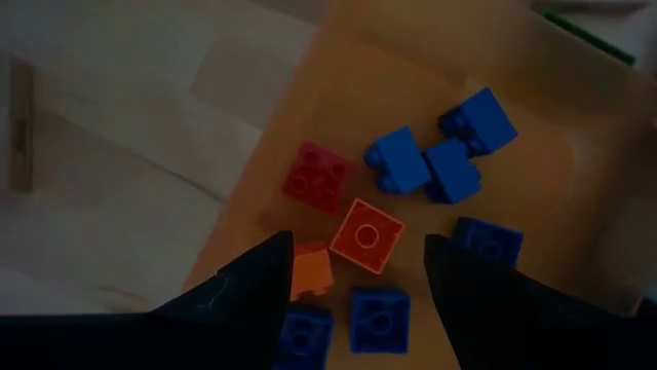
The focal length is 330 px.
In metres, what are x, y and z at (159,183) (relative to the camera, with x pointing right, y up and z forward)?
(-0.103, 0.002, 0.200)

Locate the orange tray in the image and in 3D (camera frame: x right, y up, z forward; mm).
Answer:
[575,154], at (160, 20, 216)

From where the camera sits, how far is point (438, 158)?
17.8cm

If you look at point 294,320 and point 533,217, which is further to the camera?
point 533,217

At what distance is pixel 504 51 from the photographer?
20.2 cm

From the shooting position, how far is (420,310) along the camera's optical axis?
0.685 ft

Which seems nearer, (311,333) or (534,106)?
(311,333)

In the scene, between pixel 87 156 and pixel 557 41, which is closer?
pixel 557 41

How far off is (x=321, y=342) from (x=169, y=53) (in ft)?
0.63

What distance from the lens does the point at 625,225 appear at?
0.20 metres

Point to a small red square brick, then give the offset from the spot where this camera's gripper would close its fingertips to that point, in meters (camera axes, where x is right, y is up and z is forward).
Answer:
(366,235), offset (0.009, -0.009, 0.077)

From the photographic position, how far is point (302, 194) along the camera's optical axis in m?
0.18

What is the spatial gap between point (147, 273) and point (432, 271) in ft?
0.57

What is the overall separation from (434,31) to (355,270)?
16.0cm

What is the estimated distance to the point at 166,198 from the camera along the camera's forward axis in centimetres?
20.0

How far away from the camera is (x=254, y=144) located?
0.670 feet

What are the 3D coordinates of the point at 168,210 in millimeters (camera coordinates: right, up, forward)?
(-98, -15, 200)

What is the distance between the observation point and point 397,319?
186 mm

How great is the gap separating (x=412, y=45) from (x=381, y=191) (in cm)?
9.5
